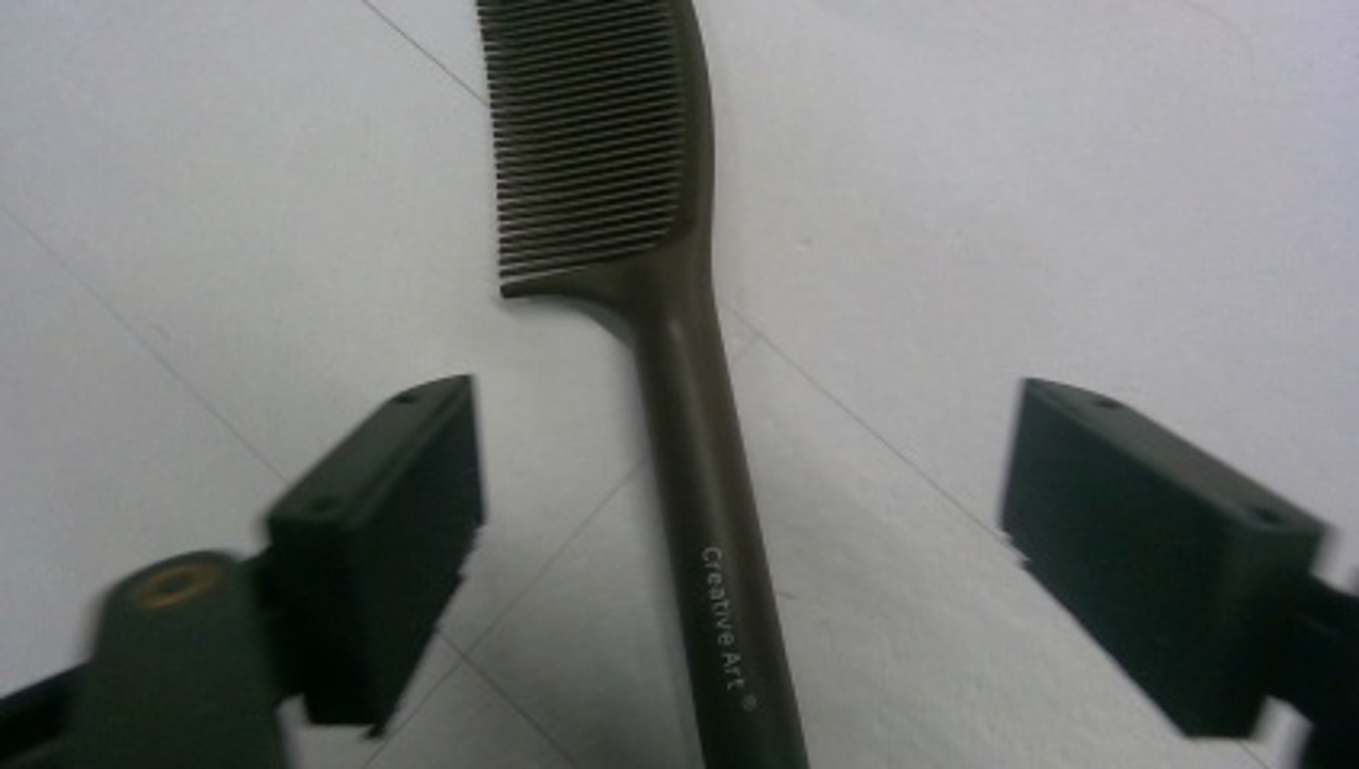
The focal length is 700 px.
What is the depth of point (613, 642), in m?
0.143
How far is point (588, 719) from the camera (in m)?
0.140
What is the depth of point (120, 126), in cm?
16.0
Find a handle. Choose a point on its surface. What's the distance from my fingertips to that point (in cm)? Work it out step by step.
Where the fingertips would meet: pixel (733, 424), depth ~ 11.2 cm
Handle: pixel (729, 616), depth ~ 13.2 cm
Ahead = object depth - fingertip depth = 13.2 - 11.2 = 2.0 cm
Right of the fingertips ~ 0.1 cm
Down from the fingertips ~ 3.8 cm
Total distance = sqrt(ahead**2 + right**2 + down**2) = sqrt(2.0**2 + 0.1**2 + 3.8**2) = 4.3 cm
